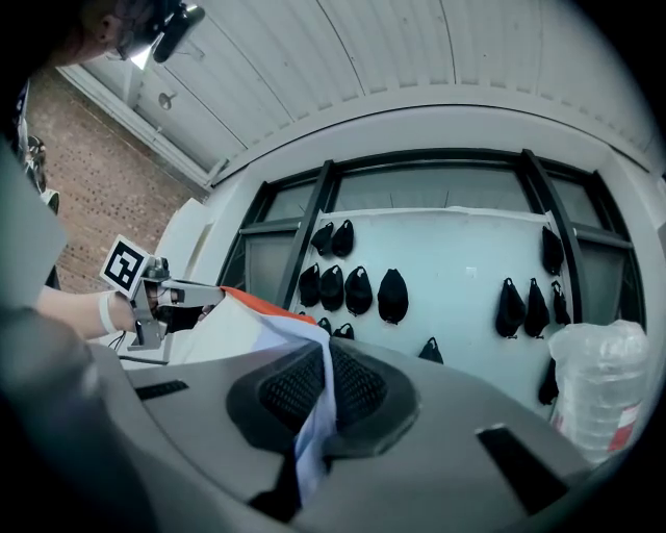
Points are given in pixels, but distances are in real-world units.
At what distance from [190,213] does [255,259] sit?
773mm

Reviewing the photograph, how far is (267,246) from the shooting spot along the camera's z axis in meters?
1.47

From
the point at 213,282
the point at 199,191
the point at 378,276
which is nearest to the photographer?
the point at 378,276

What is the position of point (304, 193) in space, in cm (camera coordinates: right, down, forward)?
(-27.8, -73.2, 161.2)

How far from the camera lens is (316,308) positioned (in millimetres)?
945

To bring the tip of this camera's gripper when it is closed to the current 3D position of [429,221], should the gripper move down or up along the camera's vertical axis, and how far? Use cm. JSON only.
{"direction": "up", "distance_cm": 28.9}

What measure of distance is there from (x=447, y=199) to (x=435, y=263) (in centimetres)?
55.3

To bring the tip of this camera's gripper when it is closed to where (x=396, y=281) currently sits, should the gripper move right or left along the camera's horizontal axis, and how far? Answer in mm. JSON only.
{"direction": "right", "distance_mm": 327}

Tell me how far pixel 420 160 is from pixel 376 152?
379 mm

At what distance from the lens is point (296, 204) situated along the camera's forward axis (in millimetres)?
1602

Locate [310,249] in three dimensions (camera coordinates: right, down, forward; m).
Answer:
(-0.139, -0.082, 1.114)

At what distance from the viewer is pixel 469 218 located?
0.72 m

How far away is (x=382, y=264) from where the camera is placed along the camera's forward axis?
2.854ft

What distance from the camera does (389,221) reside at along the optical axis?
3.129 feet

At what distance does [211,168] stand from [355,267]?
277.2cm

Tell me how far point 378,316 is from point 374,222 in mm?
596

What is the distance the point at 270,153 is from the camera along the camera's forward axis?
144.6 cm

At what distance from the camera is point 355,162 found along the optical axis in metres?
1.28

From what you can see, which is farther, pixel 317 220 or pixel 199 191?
pixel 199 191

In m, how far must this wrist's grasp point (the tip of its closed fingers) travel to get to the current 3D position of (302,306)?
0.93

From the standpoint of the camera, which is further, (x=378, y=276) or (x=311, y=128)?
(x=311, y=128)

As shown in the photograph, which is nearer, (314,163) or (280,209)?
(314,163)

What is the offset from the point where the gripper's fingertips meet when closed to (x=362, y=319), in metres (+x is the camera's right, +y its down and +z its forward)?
(0.181, 0.260, 0.697)

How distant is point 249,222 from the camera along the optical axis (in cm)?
165.9

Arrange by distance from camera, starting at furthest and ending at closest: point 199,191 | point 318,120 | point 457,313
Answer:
point 199,191 → point 318,120 → point 457,313

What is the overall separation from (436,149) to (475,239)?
2.637 feet

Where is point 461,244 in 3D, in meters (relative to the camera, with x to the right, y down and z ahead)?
(0.711, -0.090, 0.702)
